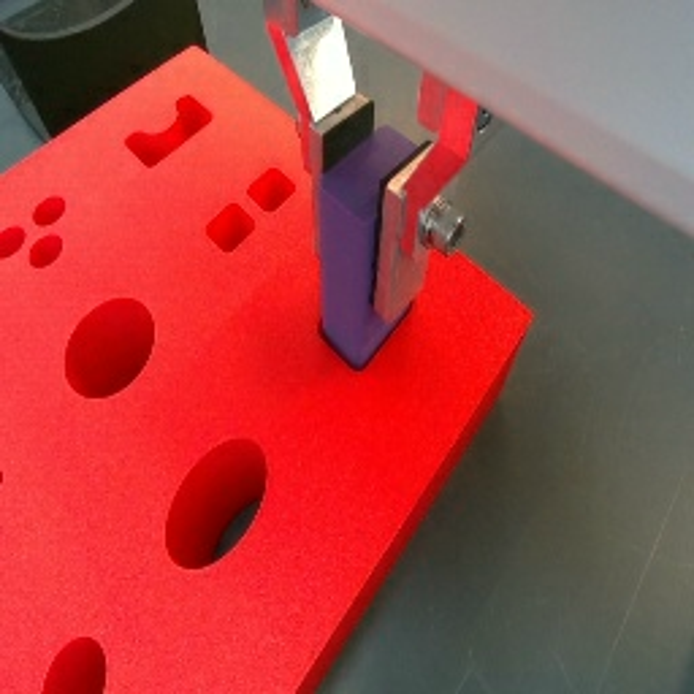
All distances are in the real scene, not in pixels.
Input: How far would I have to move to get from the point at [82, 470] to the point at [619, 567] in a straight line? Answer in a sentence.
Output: The actual distance between the point at [82, 470] and the point at [619, 567] is close to 20.9cm.
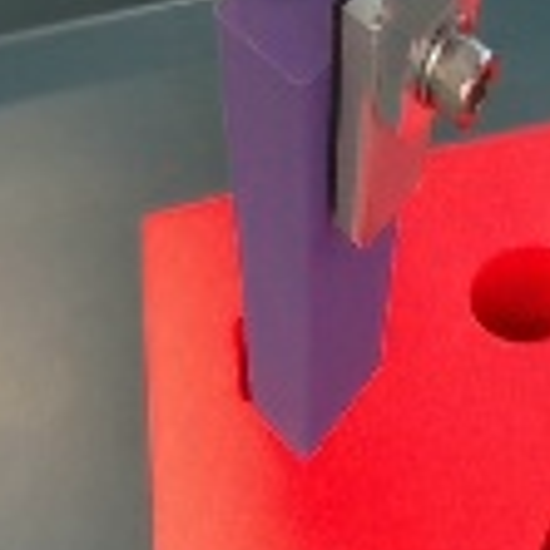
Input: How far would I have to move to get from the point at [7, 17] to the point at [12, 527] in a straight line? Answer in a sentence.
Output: The actual distance between the point at [7, 17] and the point at [12, 527] is close to 19.1cm.
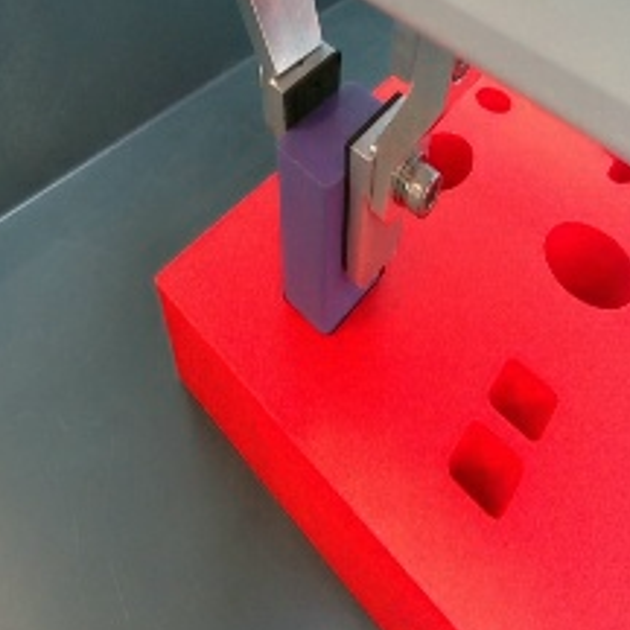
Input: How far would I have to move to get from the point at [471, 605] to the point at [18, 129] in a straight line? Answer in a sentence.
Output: The actual distance between the point at [471, 605] and the point at [18, 129] is close to 26.9cm.
